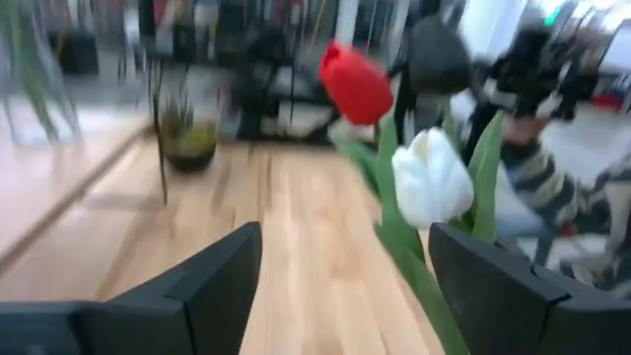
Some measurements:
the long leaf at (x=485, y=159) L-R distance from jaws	7.2 cm right
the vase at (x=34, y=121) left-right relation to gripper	left
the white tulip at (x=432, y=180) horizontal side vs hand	right
